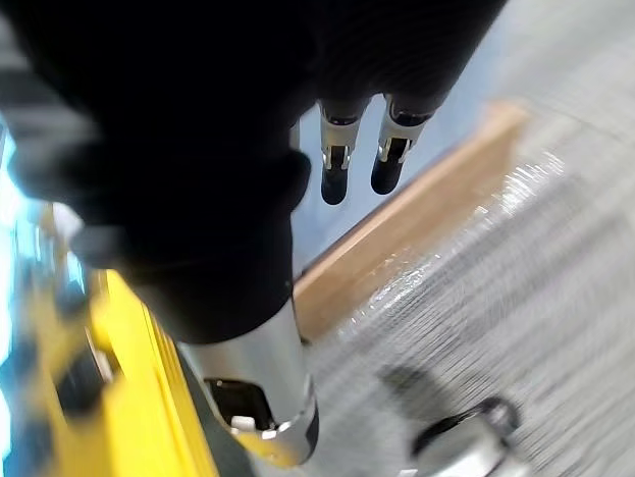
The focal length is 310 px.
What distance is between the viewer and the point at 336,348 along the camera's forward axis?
59.1 centimetres

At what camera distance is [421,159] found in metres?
0.450

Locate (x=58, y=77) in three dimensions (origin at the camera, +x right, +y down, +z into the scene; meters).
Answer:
(-0.037, -0.023, 0.044)

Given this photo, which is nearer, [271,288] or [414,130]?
[271,288]

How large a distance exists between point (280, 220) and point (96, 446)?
60.2cm

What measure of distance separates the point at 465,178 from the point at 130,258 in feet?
1.794

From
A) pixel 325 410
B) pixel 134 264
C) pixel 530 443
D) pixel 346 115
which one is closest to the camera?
pixel 134 264

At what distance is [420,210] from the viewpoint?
19.94 inches

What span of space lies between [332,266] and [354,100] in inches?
15.78

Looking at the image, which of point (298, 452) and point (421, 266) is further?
point (421, 266)

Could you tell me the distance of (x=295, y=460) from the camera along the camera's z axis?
13.3cm

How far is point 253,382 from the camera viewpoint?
0.097 m

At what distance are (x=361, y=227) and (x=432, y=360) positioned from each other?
0.260 meters

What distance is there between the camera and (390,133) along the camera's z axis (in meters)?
0.135

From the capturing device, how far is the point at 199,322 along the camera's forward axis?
8.1cm

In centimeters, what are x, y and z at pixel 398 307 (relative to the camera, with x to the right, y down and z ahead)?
(15.1, 12.9, 57.6)

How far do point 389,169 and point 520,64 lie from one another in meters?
0.747

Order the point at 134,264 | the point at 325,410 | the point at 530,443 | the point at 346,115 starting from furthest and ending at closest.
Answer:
the point at 325,410 > the point at 530,443 > the point at 346,115 > the point at 134,264

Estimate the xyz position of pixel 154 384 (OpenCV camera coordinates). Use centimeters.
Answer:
(-26.6, 23.9, 49.2)

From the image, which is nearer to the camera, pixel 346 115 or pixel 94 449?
pixel 346 115

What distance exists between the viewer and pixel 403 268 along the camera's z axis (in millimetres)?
599

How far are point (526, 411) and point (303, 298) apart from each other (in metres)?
0.359

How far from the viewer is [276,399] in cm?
10.5
